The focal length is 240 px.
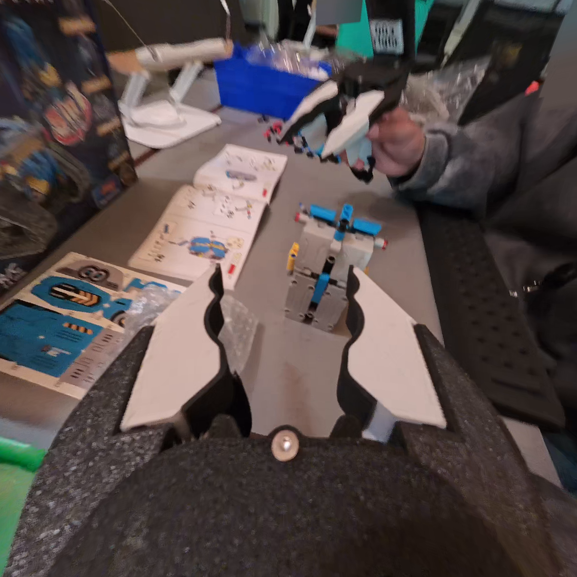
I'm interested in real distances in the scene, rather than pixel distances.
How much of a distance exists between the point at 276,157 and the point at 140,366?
528 millimetres

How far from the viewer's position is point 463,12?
13.641 ft

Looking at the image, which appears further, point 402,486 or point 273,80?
point 273,80

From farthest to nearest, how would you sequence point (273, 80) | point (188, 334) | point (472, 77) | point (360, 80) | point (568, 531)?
point (472, 77) > point (273, 80) > point (360, 80) > point (568, 531) > point (188, 334)

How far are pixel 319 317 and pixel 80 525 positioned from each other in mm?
220

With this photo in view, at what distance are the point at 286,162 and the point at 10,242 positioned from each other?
1.435 feet

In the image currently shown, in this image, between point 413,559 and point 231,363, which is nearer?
point 413,559

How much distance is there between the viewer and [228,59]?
57.2 cm

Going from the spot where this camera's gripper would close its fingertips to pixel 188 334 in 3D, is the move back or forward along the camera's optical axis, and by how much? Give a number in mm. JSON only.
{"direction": "back", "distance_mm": 68}

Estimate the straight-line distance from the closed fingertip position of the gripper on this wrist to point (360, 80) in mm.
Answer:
271

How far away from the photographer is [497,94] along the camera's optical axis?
113.5 cm

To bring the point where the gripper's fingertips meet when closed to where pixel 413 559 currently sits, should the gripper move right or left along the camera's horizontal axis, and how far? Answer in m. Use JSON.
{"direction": "right", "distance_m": 0.020}

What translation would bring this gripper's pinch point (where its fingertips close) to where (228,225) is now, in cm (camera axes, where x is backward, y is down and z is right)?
(-18.5, -7.3, -8.4)

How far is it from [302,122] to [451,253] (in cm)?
27.3

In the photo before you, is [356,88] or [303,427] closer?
[303,427]

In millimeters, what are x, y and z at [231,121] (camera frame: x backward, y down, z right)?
(-599, -412, -141)

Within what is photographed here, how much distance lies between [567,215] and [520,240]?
0.069 metres

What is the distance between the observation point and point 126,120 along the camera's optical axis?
1.661ft

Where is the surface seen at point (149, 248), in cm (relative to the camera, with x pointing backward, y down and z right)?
(-30.1, -4.9, -17.3)

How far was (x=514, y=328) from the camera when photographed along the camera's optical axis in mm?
280

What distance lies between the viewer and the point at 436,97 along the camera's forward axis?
92.4 cm

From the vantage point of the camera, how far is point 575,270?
0.282 m

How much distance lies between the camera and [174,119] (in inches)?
21.19

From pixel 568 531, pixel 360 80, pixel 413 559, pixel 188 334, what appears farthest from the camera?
pixel 360 80

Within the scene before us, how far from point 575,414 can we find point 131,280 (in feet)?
1.659

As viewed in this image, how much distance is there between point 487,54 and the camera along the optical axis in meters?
1.154

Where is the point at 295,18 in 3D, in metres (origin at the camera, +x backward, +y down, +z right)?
(-2.437, -2.718, 0.074)
